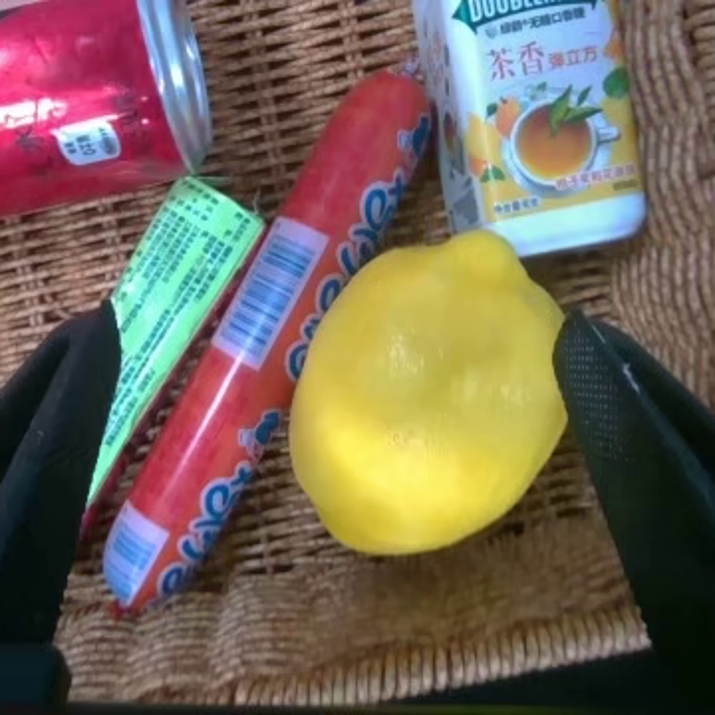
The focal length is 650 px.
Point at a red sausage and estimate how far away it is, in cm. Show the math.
Location: (263, 338)
Edges: (118, 608), (415, 74)
Size in the image = √((415 − 118)² + (608 − 74)²) = 611 px
Real size ≈ 17.2 cm
Distance = focal length × real size ÷ size in the image = 650 × 17.2 ÷ 611 = 18.3 cm
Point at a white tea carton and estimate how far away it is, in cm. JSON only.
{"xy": [529, 120], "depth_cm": 16.2}
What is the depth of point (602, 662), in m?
0.211
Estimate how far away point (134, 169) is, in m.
0.164
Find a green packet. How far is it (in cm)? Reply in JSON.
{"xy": [169, 279], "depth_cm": 18.5}
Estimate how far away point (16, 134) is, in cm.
15.2
